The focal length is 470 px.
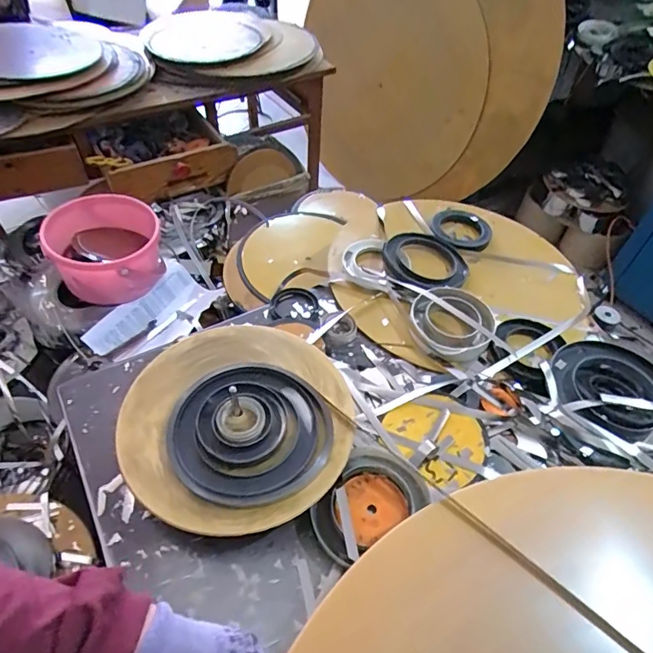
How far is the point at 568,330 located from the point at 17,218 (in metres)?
1.616

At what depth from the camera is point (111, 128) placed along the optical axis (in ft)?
3.804

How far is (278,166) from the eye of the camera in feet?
4.367

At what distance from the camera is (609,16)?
189.3 centimetres

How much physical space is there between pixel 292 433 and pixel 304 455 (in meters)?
0.032

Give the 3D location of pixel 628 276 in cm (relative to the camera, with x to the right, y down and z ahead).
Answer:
(114.9, -19.1, 180.8)

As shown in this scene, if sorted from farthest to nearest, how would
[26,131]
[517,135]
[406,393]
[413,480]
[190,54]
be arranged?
[517,135], [190,54], [26,131], [406,393], [413,480]

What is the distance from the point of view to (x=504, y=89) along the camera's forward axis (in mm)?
1790

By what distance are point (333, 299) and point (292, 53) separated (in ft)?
3.164

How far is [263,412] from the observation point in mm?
595

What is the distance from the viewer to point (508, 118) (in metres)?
1.814

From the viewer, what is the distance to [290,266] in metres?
1.029

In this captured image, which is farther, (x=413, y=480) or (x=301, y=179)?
(x=301, y=179)

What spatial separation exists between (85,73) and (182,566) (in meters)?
1.123

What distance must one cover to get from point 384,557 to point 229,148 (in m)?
1.061

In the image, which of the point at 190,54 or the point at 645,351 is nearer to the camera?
the point at 645,351

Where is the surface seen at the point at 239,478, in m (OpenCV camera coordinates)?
(-0.100, 0.176, 0.548)

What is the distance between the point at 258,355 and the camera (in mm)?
664

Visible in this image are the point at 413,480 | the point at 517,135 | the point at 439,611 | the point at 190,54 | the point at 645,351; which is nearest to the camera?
the point at 439,611

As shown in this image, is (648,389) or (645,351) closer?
(648,389)

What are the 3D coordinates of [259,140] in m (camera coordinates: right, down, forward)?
(-0.202, -0.565, 1.444)

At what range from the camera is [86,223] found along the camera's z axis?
100.2cm

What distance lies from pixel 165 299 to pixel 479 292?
66.0cm
